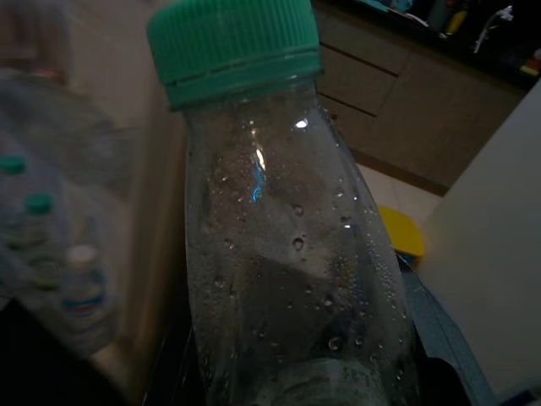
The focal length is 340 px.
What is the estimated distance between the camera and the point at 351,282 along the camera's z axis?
0.066 m

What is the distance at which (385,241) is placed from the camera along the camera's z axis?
0.236 ft

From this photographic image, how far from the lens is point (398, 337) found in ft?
0.215

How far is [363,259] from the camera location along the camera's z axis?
67mm

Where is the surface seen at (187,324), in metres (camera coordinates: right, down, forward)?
(-0.018, 0.026, 0.071)

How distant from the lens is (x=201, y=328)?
7.2cm

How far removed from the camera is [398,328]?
0.066 metres

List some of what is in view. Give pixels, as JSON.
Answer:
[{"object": "clear water bottle", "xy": [287, 255]}]

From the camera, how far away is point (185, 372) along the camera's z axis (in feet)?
0.221

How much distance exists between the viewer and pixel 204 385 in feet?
0.234
